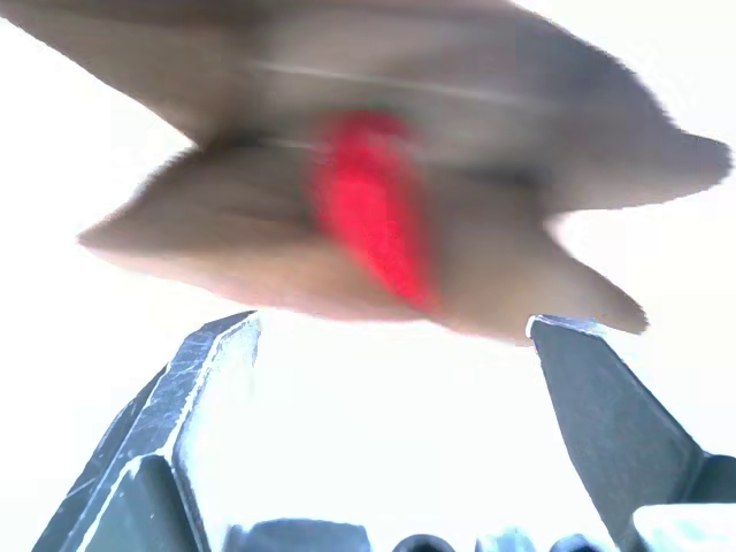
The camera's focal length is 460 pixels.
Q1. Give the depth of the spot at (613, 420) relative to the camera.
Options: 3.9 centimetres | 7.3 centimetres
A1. 7.3 centimetres

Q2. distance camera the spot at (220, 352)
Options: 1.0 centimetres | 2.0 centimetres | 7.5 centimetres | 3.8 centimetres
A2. 7.5 centimetres

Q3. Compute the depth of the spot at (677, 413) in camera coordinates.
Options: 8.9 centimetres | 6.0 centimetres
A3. 6.0 centimetres

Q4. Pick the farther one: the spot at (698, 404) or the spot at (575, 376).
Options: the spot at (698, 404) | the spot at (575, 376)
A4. the spot at (575, 376)

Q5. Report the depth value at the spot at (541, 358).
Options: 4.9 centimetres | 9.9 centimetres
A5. 9.9 centimetres

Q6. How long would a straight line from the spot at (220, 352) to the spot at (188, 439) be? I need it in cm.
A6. 1.7 centimetres

